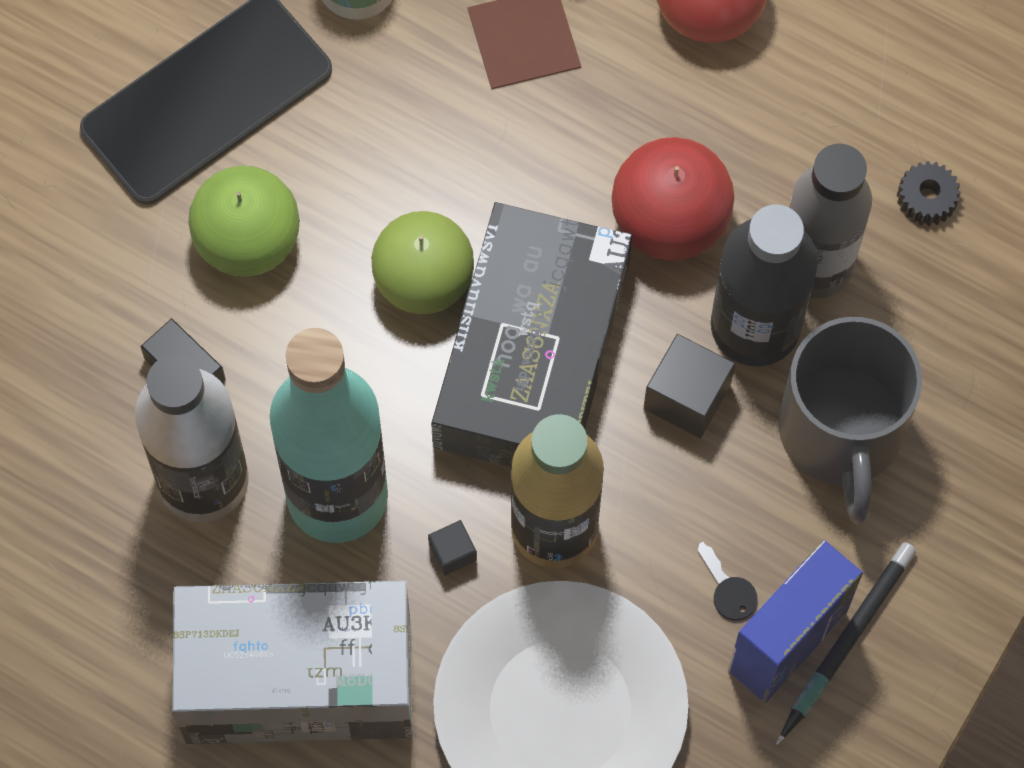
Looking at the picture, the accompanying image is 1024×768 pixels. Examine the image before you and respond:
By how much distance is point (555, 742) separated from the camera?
1.706 meters

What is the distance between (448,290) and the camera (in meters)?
1.763

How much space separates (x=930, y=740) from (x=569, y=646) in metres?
0.214

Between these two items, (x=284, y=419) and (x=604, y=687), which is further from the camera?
(x=604, y=687)

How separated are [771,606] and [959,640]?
5.68 inches

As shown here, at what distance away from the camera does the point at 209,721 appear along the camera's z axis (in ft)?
5.447

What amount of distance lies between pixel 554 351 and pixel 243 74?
27.7 cm

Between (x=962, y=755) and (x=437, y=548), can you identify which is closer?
(x=437, y=548)

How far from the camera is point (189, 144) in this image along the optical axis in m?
1.831

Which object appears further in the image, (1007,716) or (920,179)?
(1007,716)

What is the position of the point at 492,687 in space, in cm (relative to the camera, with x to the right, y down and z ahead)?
(-1.1, 17.4, 171.7)

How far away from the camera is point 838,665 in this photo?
5.640 feet

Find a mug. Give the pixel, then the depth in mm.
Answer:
(849, 405), 1778 mm

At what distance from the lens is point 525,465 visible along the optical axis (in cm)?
163.8

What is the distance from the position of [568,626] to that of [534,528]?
74 millimetres

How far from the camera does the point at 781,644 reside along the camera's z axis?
5.391 ft

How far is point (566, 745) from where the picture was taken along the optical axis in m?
1.706

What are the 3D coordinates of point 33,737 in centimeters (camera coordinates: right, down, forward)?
(-27.4, 20.2, 171.0)

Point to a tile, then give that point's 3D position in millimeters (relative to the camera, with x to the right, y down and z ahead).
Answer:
(523, 40), at (7, -214, 1863)
